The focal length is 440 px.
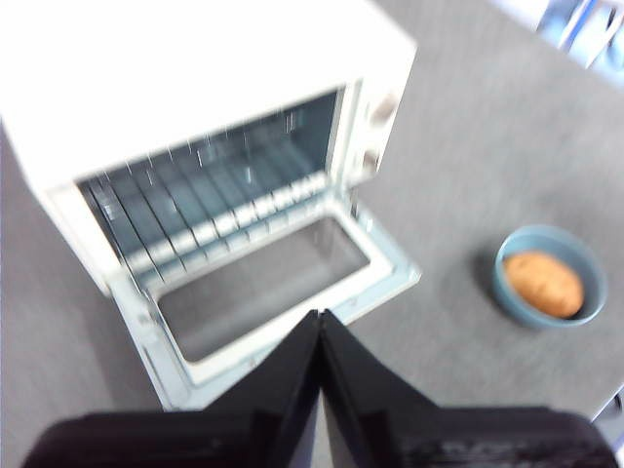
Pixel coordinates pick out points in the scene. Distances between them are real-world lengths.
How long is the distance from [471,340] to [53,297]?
46.6 cm

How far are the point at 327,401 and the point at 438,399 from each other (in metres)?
0.391

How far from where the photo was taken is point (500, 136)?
692mm

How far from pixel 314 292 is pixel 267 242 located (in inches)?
3.46

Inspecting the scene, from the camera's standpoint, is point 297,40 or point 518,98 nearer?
point 297,40

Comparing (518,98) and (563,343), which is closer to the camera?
(563,343)

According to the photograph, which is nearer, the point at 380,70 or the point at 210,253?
the point at 380,70

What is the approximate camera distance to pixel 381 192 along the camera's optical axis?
1.999 ft

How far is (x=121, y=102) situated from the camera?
370 mm

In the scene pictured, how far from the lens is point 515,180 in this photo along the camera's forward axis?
2.119 ft

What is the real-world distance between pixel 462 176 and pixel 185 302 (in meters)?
0.415

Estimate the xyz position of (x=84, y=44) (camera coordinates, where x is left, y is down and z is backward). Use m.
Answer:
(0.213, -0.173, -0.403)

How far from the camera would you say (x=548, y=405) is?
0.475 meters

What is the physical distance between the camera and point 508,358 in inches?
19.69

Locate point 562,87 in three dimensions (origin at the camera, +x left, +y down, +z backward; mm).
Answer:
(-420, -256, -771)

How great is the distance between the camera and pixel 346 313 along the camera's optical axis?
1.497ft

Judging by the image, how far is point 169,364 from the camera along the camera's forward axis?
1.354 ft

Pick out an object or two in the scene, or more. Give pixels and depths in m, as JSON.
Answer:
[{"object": "bowl", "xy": [512, 293], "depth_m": 0.495}, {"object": "open oven door", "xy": [262, 283], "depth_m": 0.519}]
